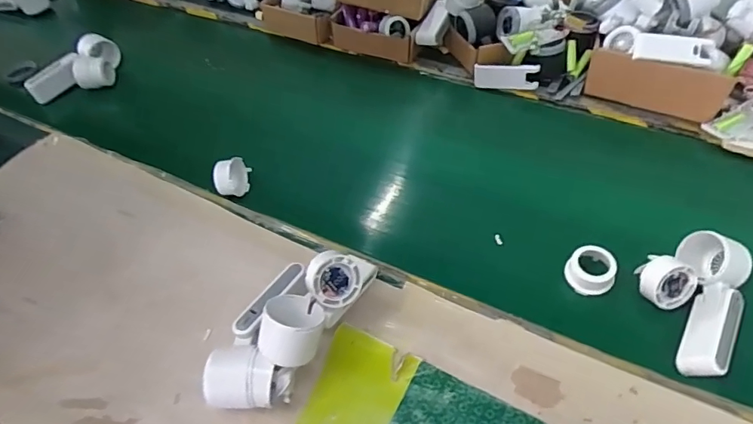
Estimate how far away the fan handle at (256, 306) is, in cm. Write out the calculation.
Edges: (302, 264), (236, 335)
Real size ≈ 10.5 cm
Apparent size = sqrt((302 - 236)^2 + (335 - 264)^2) = 97 px
Focal length ≈ 490 px
Depth = focal length * real size / apparent size = 490 * 10.5 / 97 = 53.0 cm
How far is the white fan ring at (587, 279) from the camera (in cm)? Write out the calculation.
Edges: (563, 270), (617, 270)
Real size ≈ 6.3 cm
Apparent size = 617 - 563 = 54 px
Depth = focal length * real size / apparent size = 490 * 6.3 / 54 = 57.2 cm
